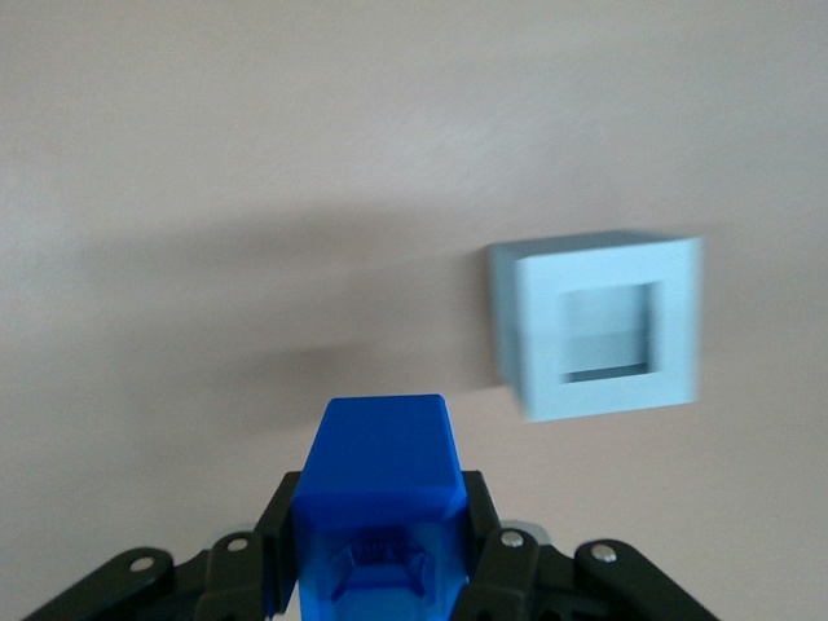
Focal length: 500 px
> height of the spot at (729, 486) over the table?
0.000 metres
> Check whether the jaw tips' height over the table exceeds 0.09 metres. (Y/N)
Y
